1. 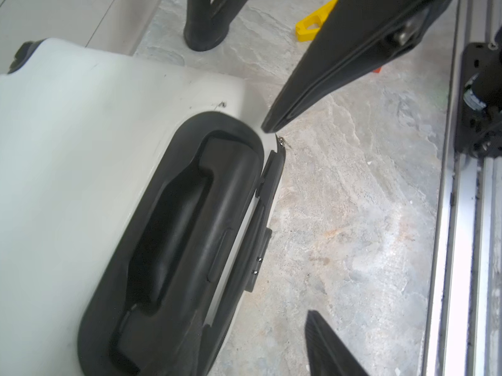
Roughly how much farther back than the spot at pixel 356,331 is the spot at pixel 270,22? Approx. 22.3 cm.
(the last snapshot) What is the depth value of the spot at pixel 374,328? Approx. 27.4 cm.
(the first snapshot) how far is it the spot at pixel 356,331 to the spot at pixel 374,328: Approx. 2.3 cm.
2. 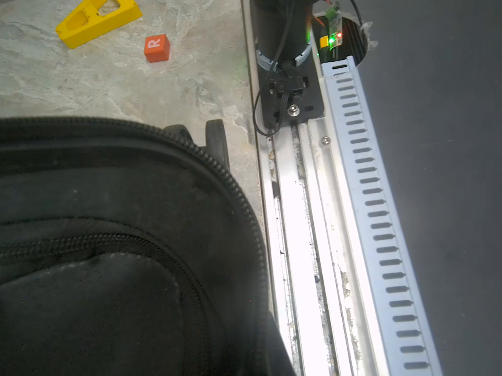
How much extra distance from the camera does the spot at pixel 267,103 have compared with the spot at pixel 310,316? Approx. 5.7 cm.
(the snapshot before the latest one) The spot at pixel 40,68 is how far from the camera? Approx. 20.1 cm.
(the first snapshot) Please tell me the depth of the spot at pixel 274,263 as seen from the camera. Approx. 32.6 cm.
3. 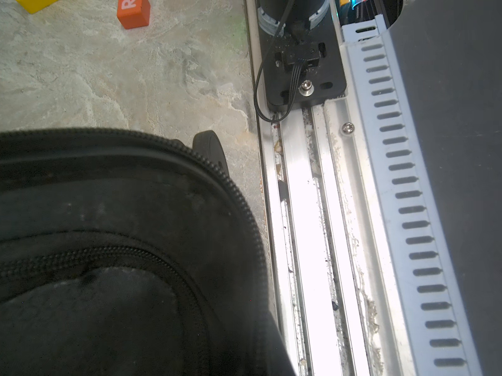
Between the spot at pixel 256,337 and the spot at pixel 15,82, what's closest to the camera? The spot at pixel 256,337.
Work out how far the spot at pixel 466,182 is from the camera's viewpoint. Approx. 15.5 cm.
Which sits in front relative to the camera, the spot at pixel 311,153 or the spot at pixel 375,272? The spot at pixel 375,272.
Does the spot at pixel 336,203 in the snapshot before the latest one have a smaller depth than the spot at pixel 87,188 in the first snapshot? No.
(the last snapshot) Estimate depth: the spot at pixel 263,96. Approx. 20.3 cm.
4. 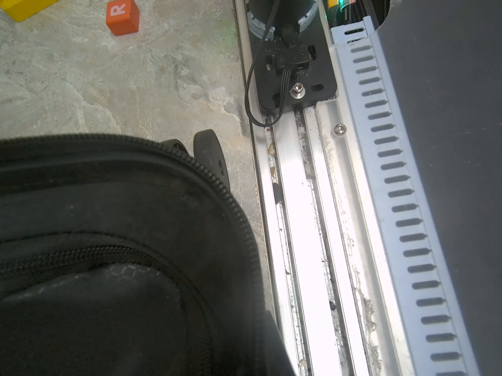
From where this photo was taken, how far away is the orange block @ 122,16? Approx. 23.8 cm.
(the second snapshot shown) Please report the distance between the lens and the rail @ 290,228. Approx. 21.2 cm.
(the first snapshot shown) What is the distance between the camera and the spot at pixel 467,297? Approx. 26.3 cm.
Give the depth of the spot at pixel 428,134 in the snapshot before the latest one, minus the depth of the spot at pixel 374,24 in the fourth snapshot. -3.0 cm.
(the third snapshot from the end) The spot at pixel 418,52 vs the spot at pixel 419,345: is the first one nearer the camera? No.
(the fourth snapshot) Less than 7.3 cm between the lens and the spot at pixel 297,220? No.
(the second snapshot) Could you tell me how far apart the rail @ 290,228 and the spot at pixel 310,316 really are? Approx. 7.6 cm.
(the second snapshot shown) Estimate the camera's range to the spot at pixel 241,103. Approx. 26.9 cm.
